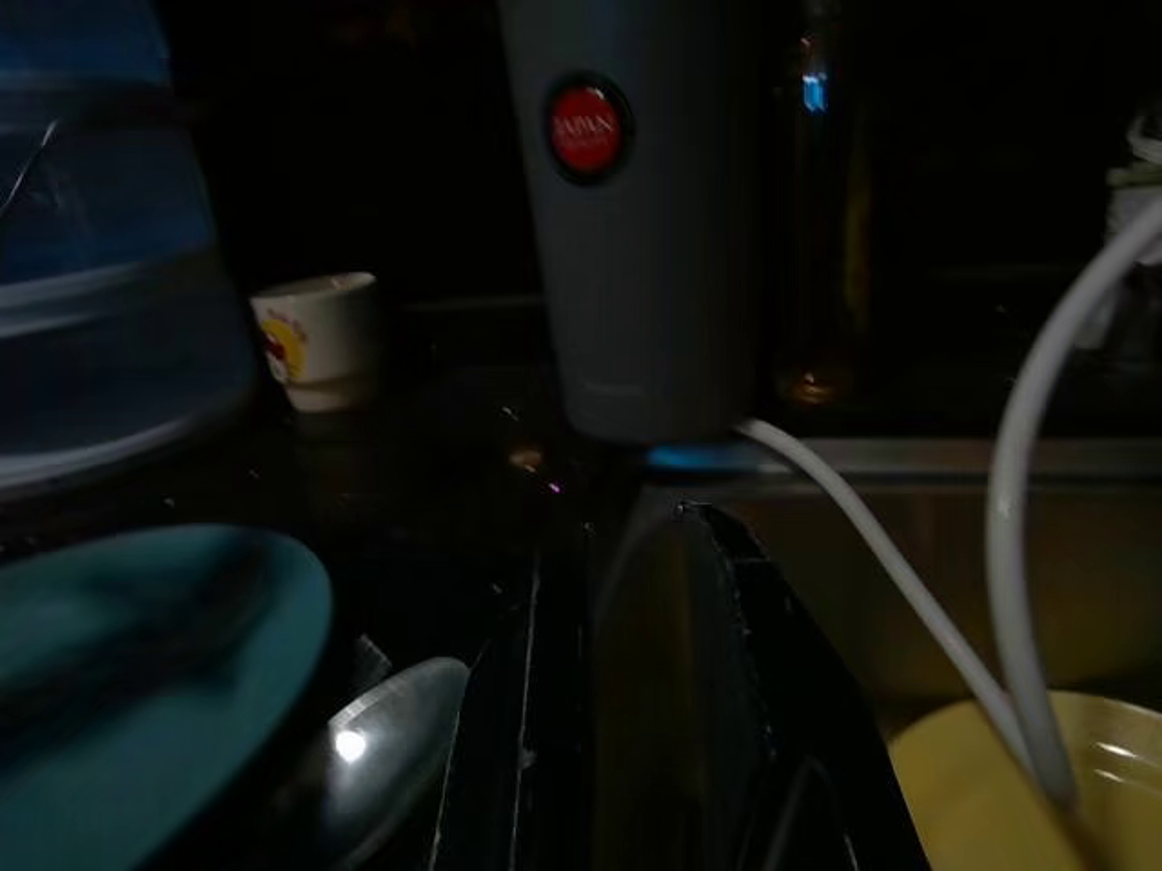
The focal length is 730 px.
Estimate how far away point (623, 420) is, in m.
0.38
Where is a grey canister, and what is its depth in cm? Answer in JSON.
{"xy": [627, 200], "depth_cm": 33.1}
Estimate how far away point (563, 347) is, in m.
0.39
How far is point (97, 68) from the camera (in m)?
0.45
